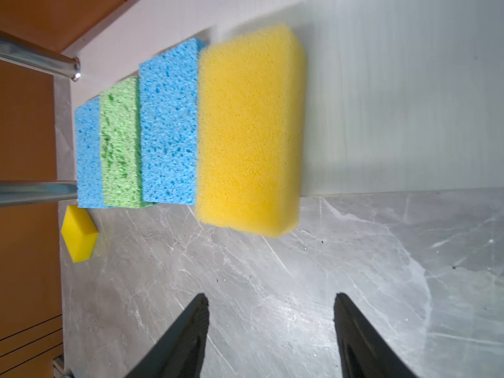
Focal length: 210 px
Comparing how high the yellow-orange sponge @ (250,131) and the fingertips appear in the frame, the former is higher.
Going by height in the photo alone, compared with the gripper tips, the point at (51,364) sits lower.
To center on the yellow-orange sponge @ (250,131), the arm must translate left.
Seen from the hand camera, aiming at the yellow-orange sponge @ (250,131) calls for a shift up.
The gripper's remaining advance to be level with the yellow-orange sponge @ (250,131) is 6 cm.
